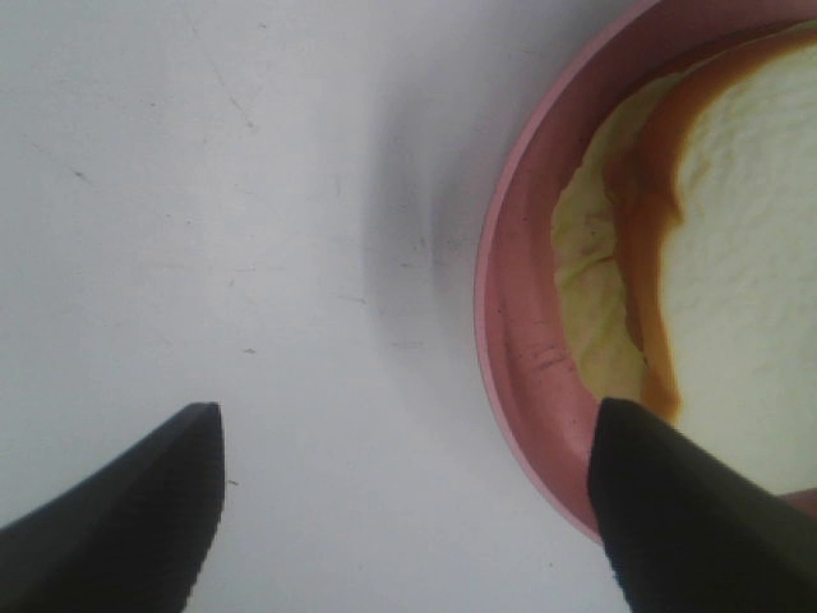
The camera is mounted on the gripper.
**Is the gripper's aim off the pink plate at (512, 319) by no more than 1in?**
no

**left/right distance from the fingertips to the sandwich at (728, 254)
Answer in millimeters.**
right 87mm

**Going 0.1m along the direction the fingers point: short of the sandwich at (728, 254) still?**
no

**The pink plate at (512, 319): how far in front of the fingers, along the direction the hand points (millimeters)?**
around 98mm

